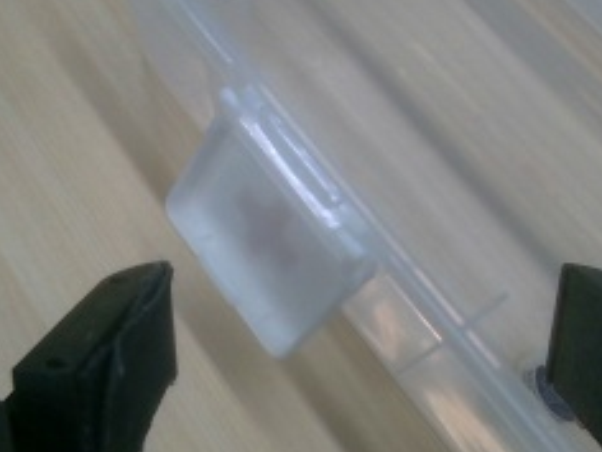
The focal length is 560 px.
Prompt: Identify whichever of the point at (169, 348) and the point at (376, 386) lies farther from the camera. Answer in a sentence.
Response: The point at (376, 386) lies farther out.

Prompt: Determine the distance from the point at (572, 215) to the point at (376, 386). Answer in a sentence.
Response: That's roughly 0.125 m.

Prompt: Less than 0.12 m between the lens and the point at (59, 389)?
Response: yes

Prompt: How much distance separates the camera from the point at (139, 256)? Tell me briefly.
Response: About 0.243 m from the camera.

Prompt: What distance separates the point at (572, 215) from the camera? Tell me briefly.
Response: Somewhere near 0.259 m.

